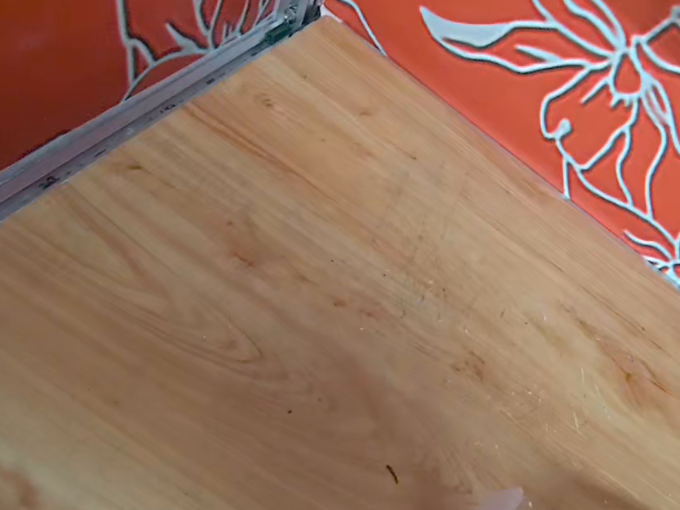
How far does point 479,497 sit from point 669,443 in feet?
0.672

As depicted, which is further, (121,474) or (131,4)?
(131,4)

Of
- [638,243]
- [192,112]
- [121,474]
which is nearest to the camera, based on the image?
[121,474]

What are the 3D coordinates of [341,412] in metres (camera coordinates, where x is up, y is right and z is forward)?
(-0.094, 0.004, 0.361)

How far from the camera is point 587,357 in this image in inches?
17.74

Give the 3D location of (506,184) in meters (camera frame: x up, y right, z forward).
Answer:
(0.068, 0.171, 0.542)

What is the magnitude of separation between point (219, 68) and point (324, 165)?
5.18 inches

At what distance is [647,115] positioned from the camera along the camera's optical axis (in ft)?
1.624

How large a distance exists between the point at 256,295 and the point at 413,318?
4.48 inches

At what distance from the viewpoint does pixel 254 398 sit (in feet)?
1.155

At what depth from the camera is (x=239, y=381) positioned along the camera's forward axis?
35.5cm

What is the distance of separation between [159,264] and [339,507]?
17.9 cm

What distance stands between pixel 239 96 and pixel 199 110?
39 mm

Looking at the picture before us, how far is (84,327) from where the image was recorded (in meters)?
0.349

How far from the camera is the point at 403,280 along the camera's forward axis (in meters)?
0.435

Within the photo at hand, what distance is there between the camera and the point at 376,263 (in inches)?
17.19

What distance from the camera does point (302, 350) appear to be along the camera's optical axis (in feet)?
1.239

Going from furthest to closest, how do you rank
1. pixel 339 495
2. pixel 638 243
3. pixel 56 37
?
pixel 638 243, pixel 56 37, pixel 339 495

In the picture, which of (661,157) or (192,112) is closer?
(192,112)

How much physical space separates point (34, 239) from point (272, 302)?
135 mm

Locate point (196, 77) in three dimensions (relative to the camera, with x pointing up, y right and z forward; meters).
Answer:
(0.140, -0.113, 0.510)

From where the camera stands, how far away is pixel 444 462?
361 millimetres

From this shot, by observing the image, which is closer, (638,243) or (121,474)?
(121,474)
